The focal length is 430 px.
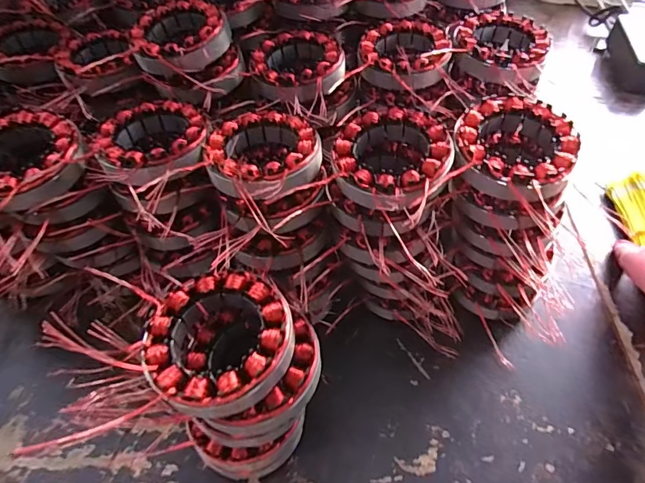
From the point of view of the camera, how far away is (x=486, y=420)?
0.367m

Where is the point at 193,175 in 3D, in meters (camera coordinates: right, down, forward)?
(-0.104, -0.054, 0.349)

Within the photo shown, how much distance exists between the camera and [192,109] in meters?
0.360

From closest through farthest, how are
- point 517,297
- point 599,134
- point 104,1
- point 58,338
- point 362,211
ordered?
point 58,338
point 362,211
point 517,297
point 104,1
point 599,134

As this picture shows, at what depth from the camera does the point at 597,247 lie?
1.525 feet

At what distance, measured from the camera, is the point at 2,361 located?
44.4 centimetres

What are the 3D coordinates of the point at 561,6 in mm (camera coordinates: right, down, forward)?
(451, -445, 774)

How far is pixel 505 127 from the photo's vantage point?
0.331 m

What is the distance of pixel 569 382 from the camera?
37.9 cm

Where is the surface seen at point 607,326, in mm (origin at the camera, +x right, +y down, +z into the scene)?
(274, 82, 403)

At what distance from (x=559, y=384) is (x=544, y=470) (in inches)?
2.97

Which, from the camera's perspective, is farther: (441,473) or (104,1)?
(104,1)

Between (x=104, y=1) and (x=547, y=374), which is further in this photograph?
(x=104, y=1)

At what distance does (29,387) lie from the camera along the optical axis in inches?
16.51

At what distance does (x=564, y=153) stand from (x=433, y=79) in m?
0.150

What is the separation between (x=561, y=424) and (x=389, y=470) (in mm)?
152

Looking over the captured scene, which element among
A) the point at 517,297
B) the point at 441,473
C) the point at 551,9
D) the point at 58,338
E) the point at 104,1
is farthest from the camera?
the point at 551,9

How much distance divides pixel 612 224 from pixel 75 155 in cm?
55.2

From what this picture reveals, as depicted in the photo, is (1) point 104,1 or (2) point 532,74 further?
(1) point 104,1

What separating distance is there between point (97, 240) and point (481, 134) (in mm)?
338

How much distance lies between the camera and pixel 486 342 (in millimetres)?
402

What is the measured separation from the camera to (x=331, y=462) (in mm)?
357

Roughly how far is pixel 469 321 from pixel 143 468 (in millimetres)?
312
